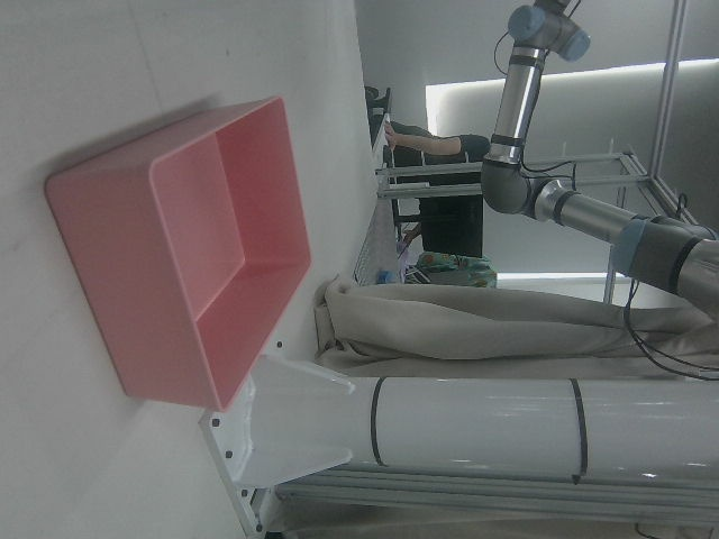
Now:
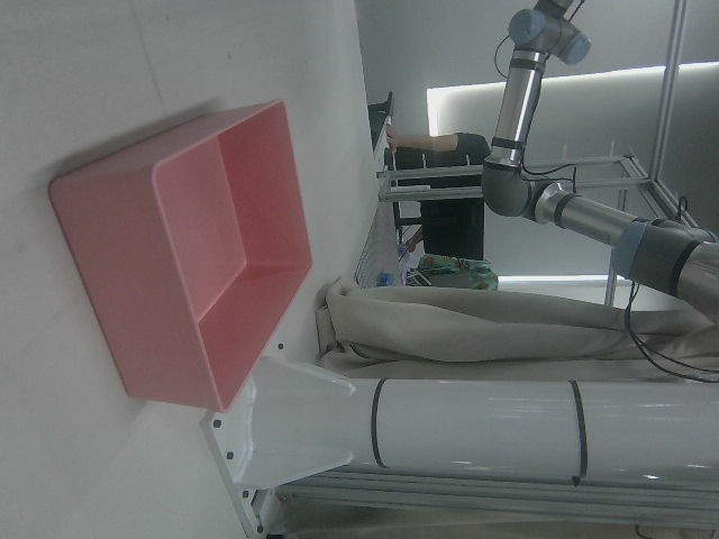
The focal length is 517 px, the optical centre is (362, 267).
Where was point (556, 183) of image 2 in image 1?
[556, 180]
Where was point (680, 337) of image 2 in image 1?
[679, 335]
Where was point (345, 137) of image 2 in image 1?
[344, 134]
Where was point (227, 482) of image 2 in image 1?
[226, 481]
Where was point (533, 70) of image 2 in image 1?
[532, 66]
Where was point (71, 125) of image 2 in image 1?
[67, 121]
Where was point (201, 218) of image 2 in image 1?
[199, 216]
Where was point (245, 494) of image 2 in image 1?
[244, 493]
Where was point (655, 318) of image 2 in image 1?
[654, 315]
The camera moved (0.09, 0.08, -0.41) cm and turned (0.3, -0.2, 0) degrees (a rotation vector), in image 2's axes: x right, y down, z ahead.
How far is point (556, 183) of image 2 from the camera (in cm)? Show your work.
Match in image 1: (556, 180)
Lens distortion: small
Corrected for the turn = (556, 180) rotated by (-0.3, 0.2, 0) degrees = (558, 183)
Disparity in x = 558 - 556 = 2 px, too small to triangulate
Estimated depth ≈ 132.5 cm
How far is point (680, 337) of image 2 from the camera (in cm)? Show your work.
Match in image 1: (679, 335)
Lens distortion: small
Corrected for the turn = (679, 335) rotated by (-0.3, 0.2, 0) degrees = (682, 338)
Disparity in x = 682 - 680 = 2 px, too small to triangulate
Estimated depth ≈ 102.6 cm
